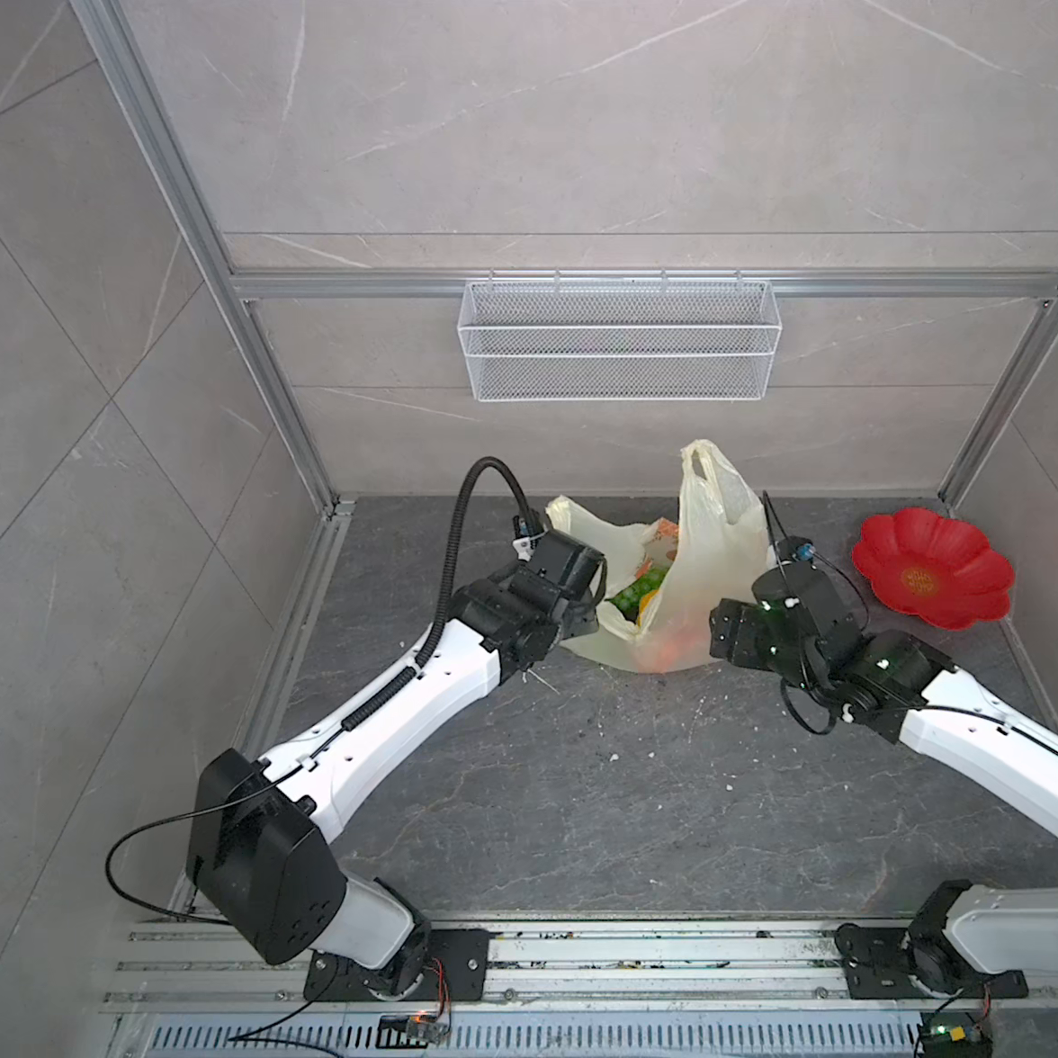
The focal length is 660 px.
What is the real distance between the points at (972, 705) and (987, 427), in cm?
78.9
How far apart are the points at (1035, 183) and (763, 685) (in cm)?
76.3
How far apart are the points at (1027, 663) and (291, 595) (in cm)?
124.8
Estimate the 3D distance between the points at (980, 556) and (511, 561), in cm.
79.6
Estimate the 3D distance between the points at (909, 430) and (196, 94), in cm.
113.2
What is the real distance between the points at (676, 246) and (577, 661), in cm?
61.1
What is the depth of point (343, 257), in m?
0.92
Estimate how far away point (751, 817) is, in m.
0.86
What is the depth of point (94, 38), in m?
0.70
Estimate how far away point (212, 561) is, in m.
0.92
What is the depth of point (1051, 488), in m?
1.01
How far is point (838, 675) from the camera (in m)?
0.55
